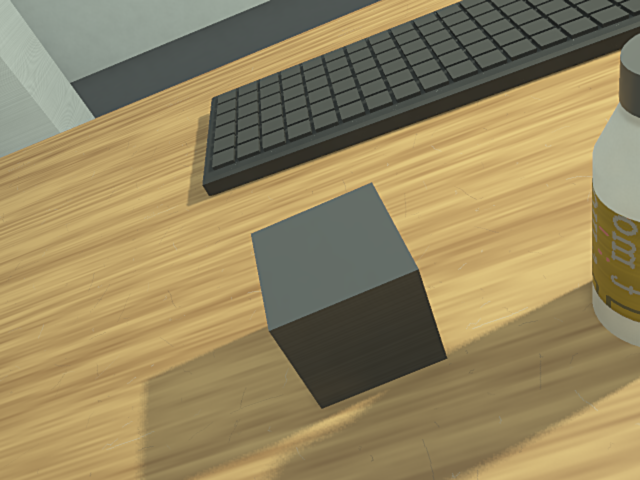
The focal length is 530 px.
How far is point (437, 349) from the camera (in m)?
0.217
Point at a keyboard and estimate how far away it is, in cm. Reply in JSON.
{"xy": [403, 80], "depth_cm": 36.3}
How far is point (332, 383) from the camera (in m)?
0.216
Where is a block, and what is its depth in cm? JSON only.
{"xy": [345, 297], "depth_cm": 18.7}
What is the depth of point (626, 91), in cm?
14.5
